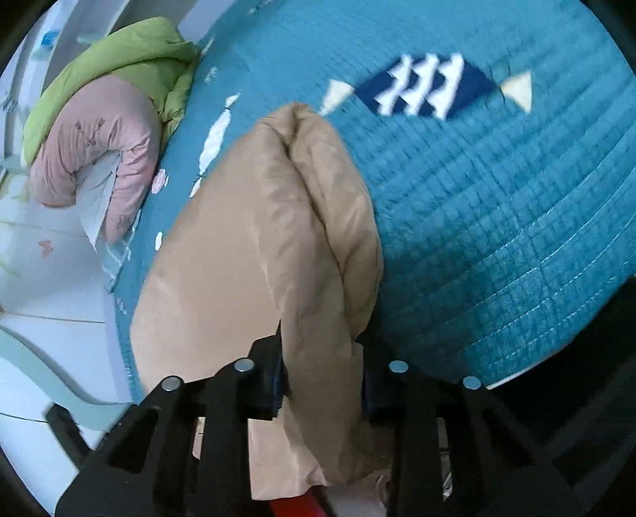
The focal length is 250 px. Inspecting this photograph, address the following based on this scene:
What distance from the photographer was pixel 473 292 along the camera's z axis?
10.5 centimetres

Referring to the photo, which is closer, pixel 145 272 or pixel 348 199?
pixel 348 199

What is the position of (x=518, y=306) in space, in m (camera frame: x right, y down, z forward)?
(0.097, 0.023, 0.089)

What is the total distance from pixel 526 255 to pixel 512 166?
4.7cm

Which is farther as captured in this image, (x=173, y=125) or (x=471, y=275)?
(x=173, y=125)

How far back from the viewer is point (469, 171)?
0.356ft

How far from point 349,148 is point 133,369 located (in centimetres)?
84.9

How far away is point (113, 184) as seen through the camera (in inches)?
18.37

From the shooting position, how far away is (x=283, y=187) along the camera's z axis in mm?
130

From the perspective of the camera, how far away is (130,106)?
1.141 feet

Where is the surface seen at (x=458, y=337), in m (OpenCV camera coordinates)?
(0.072, 0.039, 0.107)

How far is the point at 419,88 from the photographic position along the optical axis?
0.413ft

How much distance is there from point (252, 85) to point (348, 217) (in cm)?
26.5

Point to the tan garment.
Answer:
(278, 247)

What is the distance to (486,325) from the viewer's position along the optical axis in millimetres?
99

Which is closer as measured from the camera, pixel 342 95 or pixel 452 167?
pixel 452 167

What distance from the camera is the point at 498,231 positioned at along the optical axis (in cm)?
9.9
